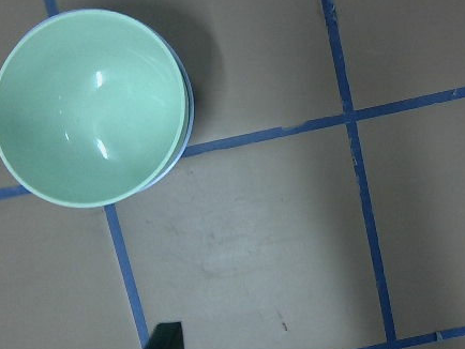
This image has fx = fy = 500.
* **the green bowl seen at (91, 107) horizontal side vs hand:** left
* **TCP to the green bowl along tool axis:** 29.1 centimetres
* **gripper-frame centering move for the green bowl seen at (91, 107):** left by 19.5 centimetres, then up by 6.5 centimetres
